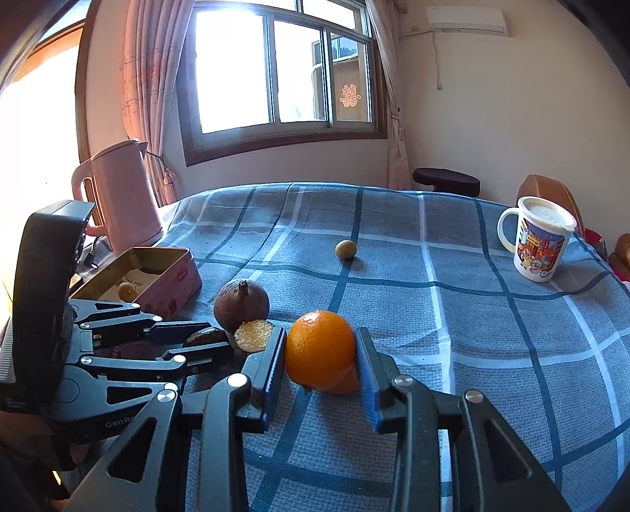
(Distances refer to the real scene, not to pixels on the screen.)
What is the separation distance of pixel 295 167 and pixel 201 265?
135.3 cm

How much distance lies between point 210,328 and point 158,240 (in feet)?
1.264

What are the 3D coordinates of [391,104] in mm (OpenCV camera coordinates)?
(697, -1590, 1822)

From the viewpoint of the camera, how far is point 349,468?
0.354 ft

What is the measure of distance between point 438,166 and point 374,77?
1090mm

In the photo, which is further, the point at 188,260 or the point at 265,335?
the point at 188,260

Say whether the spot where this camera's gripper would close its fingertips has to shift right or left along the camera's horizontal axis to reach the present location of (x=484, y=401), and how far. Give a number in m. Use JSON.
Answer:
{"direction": "right", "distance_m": 0.055}

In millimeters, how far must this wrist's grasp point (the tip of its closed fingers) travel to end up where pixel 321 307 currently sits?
109

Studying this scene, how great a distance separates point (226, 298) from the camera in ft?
0.627

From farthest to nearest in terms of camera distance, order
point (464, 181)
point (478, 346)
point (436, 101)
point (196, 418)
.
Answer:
point (436, 101), point (464, 181), point (478, 346), point (196, 418)

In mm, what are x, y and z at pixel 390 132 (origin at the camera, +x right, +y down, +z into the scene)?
(707, -1351, 1992)

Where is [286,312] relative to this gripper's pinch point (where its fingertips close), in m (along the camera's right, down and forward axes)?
(-0.032, 0.003, 0.103)

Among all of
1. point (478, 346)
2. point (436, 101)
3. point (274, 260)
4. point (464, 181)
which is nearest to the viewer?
point (478, 346)

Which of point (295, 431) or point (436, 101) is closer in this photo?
point (295, 431)

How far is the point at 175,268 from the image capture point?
0.235 m

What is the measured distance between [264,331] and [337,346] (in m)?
0.090

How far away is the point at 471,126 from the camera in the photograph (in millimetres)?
1612

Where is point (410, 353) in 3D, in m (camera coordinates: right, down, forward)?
(0.076, 0.067, 0.179)

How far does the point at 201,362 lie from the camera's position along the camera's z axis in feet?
0.448

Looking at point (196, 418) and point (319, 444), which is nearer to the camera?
point (196, 418)

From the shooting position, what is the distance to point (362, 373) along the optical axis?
0.300ft

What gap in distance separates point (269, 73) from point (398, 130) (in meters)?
1.367

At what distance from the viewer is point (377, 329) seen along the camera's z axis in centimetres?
20.7

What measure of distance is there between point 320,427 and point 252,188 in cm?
43.8

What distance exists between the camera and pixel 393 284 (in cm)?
26.0

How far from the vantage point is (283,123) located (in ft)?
4.432

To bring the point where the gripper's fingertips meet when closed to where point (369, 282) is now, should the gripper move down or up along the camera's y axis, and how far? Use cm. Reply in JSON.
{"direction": "up", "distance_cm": 2.4}
